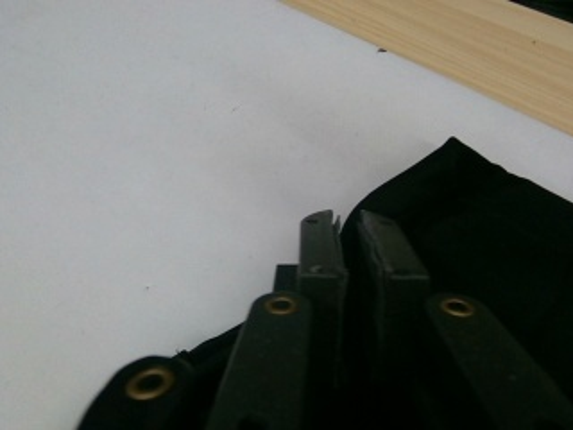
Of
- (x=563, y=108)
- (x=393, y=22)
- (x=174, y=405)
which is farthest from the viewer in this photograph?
(x=393, y=22)

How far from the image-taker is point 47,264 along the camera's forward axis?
0.124 m

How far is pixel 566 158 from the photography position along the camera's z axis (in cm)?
12.4

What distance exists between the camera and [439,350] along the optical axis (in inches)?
2.32

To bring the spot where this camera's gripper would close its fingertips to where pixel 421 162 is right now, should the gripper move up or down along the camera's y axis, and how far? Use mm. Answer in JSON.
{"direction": "up", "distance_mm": 22}

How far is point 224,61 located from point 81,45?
0.223 feet

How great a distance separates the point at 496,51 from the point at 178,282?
0.180 meters

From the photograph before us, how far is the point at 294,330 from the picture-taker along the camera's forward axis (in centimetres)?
6.3

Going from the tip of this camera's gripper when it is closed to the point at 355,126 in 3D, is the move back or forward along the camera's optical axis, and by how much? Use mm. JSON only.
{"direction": "forward", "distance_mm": 28}

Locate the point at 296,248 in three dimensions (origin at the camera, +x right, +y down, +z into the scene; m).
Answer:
(0.003, 0.010, 0.115)

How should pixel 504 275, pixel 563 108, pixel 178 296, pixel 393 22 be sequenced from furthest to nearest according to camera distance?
pixel 393 22
pixel 563 108
pixel 178 296
pixel 504 275

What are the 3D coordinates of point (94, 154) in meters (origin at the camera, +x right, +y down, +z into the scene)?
(-0.070, -0.022, 0.145)

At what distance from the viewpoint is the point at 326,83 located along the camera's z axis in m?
0.152

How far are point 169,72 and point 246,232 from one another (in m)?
0.084

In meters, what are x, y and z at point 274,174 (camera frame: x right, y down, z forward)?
(-0.004, -0.014, 0.133)

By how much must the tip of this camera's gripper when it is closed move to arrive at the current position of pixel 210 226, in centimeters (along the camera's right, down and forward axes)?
(-3.9, -0.3, 1.3)

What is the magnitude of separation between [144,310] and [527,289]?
100 millimetres

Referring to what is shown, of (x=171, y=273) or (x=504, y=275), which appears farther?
(x=171, y=273)

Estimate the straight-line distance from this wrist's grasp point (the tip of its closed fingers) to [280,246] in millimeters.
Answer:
19

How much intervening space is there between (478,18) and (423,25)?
0.097 feet

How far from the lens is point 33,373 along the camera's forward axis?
108mm

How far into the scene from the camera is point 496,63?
17.8 cm

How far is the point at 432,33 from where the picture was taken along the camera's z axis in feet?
0.634

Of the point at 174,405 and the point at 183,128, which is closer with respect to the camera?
the point at 174,405

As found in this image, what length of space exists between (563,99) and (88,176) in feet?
0.644

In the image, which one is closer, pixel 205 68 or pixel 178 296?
pixel 178 296

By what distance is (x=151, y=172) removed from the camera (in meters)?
0.138
